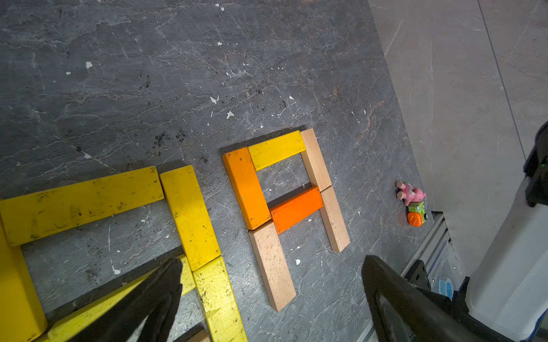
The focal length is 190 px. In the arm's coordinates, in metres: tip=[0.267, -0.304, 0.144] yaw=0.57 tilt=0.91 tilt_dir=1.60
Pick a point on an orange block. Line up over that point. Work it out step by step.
Orange block: at (288, 213)
Spot straight below the gripper: (209, 246)
Error right in the image ~ 0.097 m
Error up in the image ~ 0.033 m
Image right, in the arm's axes = (cos(yaw), sin(yaw)) = (cos(0.57), sin(0.57)) = (0.842, 0.540)
Image up, in the arm's axes = (-sin(yaw), cos(yaw)) = (-0.540, 0.842)
Move = error right * image right + error up * image up = 0.097 * (0.842, 0.540) + 0.033 * (-0.540, 0.842) = (0.064, 0.080) m
New position = tip + move = (0.267, -0.304) + (0.064, 0.080) = (0.331, -0.224) m
Distance to move = sqrt(0.064**2 + 0.080**2) = 0.102 m
Lined up before moving (within 0.02 m)? 0.102 >= 0.02, so no
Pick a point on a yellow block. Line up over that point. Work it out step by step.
Yellow block: at (92, 195)
Spot straight below the gripper: (209, 246)
Error right in the image ~ -0.094 m
Error up in the image ~ 0.041 m
Image right, in the arm's axes = (cos(yaw), sin(yaw)) = (cos(0.57), sin(0.57)) = (0.842, 0.540)
Image up, in the arm's axes = (-sin(yaw), cos(yaw)) = (-0.540, 0.842)
Move = error right * image right + error up * image up = -0.094 * (0.842, 0.540) + 0.041 * (-0.540, 0.842) = (-0.101, -0.016) m
New position = tip + move = (0.267, -0.304) + (-0.101, -0.016) = (0.166, -0.320) m
Distance to move = sqrt((-0.101)**2 + (-0.016)**2) = 0.102 m
Lined up before moving (within 0.02 m)? 0.102 >= 0.02, so no
